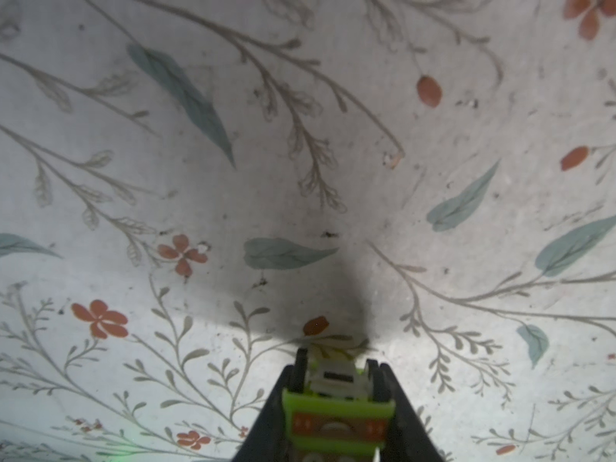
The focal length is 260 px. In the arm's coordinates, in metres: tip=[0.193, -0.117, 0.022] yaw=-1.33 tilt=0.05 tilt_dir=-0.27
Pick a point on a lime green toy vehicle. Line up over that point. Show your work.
Lime green toy vehicle: pixel (337, 399)
Spot straight below the gripper: (333, 381)
Error right in the image ≈ 0.000 m
Error up in the image ≈ 0.013 m (as if seen from straight overhead; perspective puts the point's pixel below the landing spot)
Image right, in the arm's axes = (cos(yaw), sin(yaw)) = (cos(-1.33), sin(-1.33)) = (0.238, -0.971)
Image up, in the arm's axes = (-sin(yaw), cos(yaw)) = (0.971, 0.238)
Move = error right × image right + error up × image up = 0.000 × (0.238, -0.971) + 0.013 × (0.971, 0.238) = (0.013, 0.003) m
Target = tip + move = (0.193, -0.117) + (0.013, 0.003) = (0.206, -0.114) m
Length of the move = √(0.013² + 0.003²) = 0.013 m
Lined up before moving (within 0.02 m)? 0.013 < 0.02, so yes
